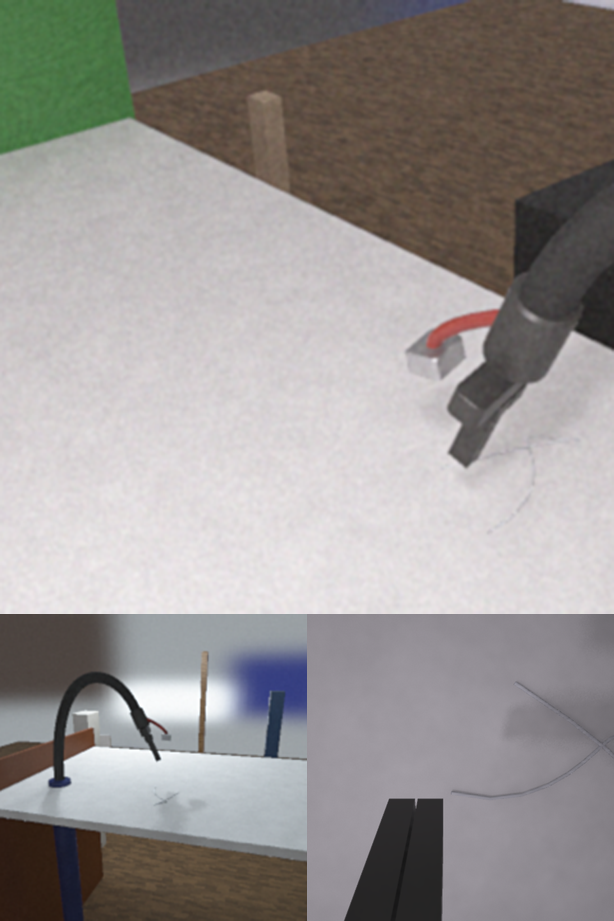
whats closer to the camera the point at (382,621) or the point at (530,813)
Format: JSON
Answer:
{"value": "point at (382,621)"}
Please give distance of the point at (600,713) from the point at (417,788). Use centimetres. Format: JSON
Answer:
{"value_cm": 17.5}
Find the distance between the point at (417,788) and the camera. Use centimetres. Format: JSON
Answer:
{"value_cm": 18.0}
